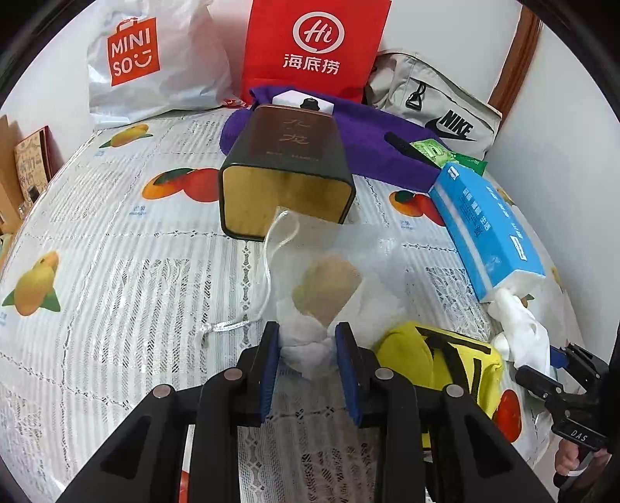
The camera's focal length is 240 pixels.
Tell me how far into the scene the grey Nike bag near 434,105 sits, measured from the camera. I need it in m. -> Around 0.331 meters
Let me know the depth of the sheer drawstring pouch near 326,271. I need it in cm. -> Around 14.9 centimeters
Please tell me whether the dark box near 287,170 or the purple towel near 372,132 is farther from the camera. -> The purple towel
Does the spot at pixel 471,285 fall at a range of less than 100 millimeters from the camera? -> No
